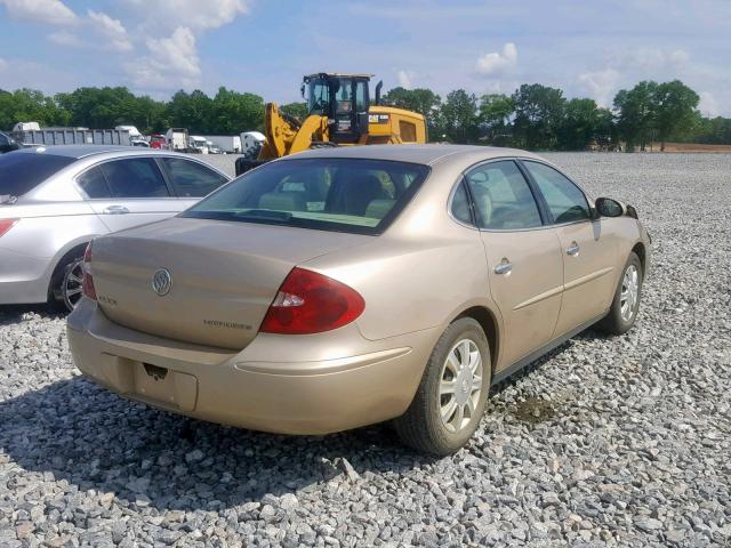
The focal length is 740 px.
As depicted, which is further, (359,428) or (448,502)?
(359,428)

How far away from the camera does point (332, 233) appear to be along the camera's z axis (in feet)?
11.6

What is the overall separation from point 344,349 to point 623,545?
140cm

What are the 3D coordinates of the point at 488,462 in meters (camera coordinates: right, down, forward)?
(0.62, 0.95, 3.74)

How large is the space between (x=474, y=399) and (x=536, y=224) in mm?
1223

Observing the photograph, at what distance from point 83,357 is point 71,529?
860 mm

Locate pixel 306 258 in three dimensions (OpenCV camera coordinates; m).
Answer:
(-0.25, -0.07, 3.18)

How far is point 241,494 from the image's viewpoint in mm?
3385

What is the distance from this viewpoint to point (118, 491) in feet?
11.1

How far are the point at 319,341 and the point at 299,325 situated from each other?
0.10 m

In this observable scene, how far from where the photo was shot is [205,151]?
7369 cm

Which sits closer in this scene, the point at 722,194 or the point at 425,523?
the point at 425,523

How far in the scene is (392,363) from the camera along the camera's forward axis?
3240 millimetres

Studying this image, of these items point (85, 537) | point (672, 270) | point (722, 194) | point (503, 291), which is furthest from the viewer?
point (722, 194)

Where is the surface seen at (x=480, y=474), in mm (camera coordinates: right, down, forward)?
(560, 979, 3617)

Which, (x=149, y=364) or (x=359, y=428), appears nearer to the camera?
(x=149, y=364)

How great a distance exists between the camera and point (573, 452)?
387cm

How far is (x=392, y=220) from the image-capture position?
361 centimetres

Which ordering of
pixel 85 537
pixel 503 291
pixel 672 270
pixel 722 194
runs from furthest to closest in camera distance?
pixel 722 194, pixel 672 270, pixel 503 291, pixel 85 537

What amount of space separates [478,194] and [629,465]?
1.62m

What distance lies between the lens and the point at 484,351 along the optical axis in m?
3.88

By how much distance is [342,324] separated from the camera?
122 inches

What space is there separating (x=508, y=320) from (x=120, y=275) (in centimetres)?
202
